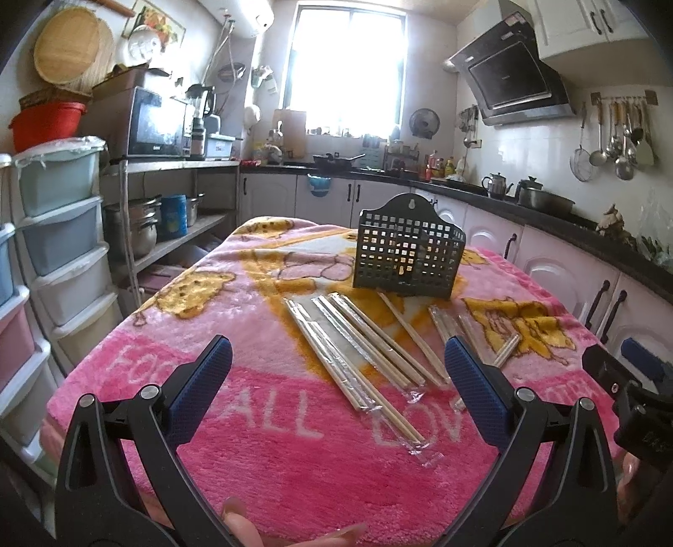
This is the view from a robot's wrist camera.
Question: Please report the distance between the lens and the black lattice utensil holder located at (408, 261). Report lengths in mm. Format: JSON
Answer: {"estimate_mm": 413}

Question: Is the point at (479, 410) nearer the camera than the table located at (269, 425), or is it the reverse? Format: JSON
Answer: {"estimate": "point at (479, 410)"}

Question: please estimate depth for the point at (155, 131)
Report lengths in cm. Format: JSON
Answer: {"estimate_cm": 71.5}

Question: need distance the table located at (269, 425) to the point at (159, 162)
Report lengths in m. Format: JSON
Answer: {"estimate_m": 1.014}

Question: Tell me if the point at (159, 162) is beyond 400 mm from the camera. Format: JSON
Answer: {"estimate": true}

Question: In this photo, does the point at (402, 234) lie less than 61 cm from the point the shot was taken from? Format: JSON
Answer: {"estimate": true}

